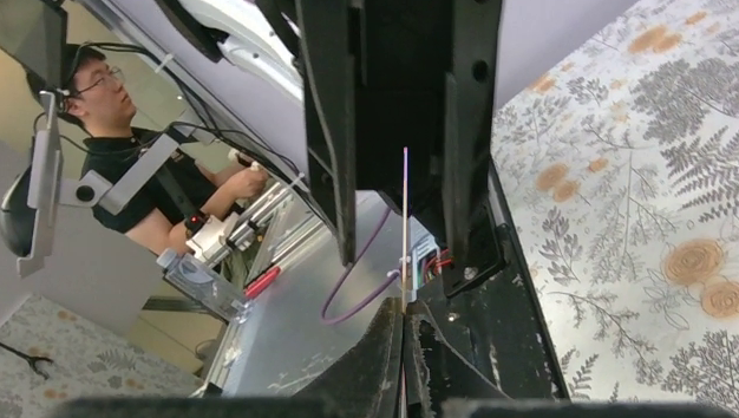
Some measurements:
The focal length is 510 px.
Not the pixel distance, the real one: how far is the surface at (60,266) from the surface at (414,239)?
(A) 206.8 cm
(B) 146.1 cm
(A) 206.8 cm
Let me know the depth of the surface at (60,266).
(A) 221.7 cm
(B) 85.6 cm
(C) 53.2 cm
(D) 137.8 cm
(A) 221.7 cm
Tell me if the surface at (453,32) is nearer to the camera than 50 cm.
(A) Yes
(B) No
(A) Yes
